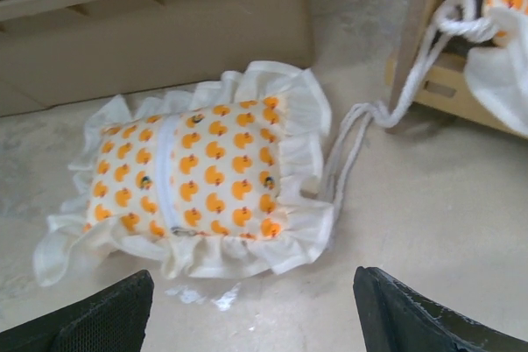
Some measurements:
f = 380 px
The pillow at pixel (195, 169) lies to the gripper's left.
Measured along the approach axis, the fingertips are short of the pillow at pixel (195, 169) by 14.8 centimetres.
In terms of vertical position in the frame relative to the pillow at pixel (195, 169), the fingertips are further down.
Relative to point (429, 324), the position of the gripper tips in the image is higher.
